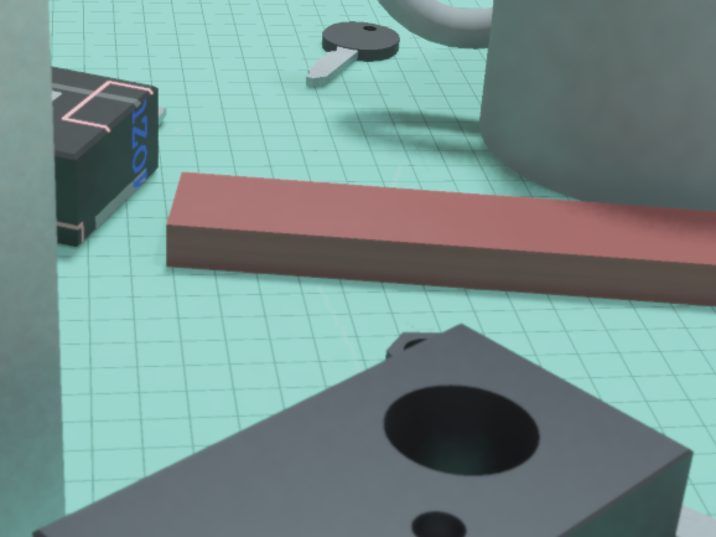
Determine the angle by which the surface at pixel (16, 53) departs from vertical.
0 deg
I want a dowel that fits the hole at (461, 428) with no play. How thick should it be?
2.2 cm
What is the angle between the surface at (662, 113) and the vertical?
0 deg
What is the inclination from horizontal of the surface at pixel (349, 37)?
0 deg
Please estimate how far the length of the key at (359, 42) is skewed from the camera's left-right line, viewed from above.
76 deg
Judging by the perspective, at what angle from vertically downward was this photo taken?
61 deg
